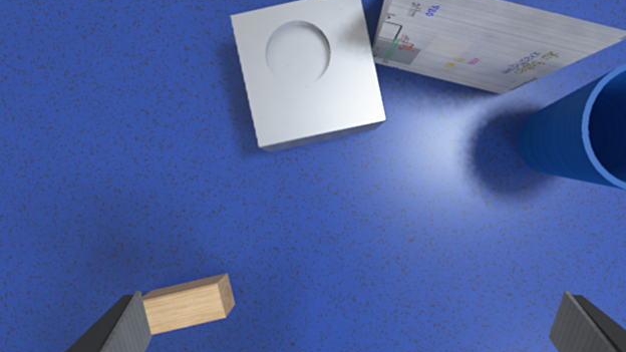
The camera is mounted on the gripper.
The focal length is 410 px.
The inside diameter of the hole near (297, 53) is 39 millimeters.
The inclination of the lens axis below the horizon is 88°.
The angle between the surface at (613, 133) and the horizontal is 84°.
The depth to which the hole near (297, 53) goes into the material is 8 millimeters.
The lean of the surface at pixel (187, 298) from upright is 89°.
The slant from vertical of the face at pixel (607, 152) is 6°.
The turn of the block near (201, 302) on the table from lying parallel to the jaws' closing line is 13°.
